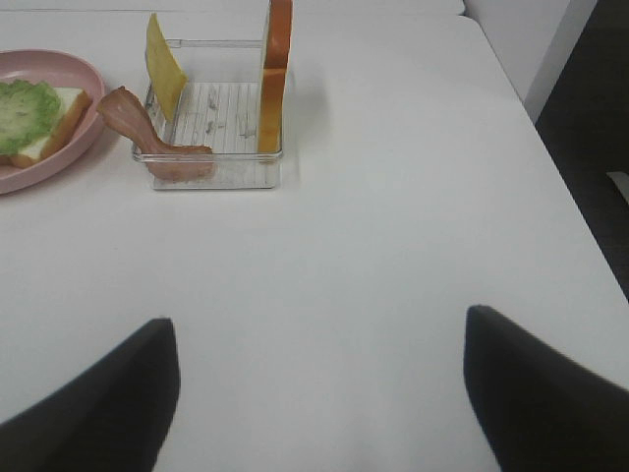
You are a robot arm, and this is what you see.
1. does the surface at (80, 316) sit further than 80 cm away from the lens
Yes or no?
no
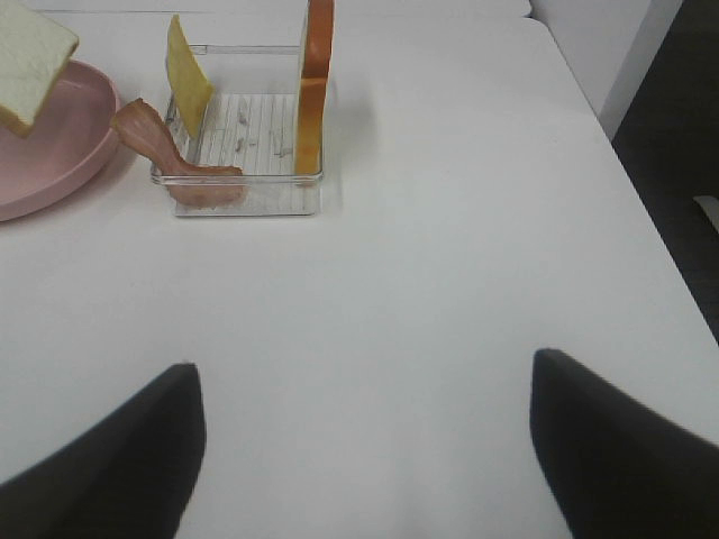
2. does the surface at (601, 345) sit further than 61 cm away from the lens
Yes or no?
no
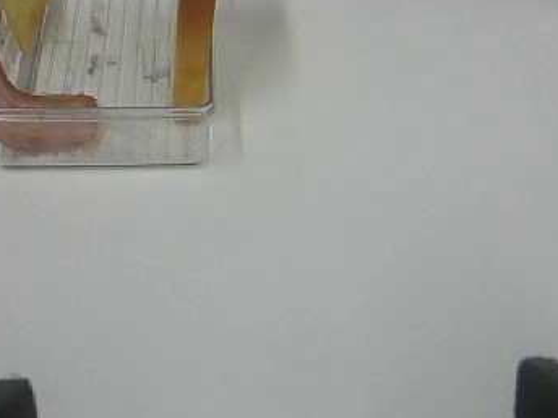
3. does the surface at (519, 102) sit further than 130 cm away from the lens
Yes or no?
no
